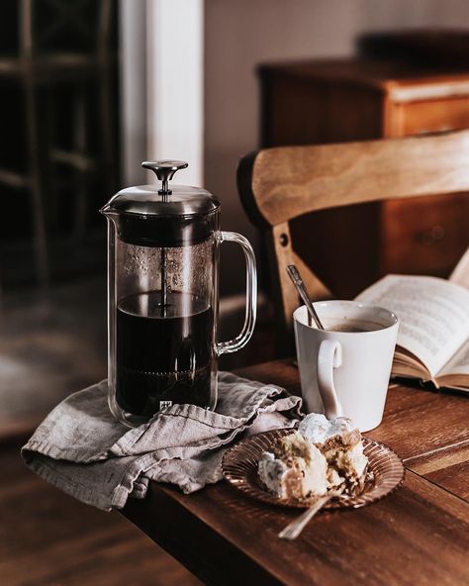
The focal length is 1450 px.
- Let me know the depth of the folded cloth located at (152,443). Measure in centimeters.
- 124.3 centimeters
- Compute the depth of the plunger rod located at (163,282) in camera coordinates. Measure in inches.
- 51.1 inches
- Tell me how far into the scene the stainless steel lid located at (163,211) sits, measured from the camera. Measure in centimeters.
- 124.8 centimeters
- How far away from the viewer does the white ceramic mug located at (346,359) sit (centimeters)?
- 128.2 centimeters
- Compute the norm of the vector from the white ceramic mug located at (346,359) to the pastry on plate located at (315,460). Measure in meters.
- 0.150 meters
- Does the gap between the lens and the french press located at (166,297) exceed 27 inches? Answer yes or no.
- Yes
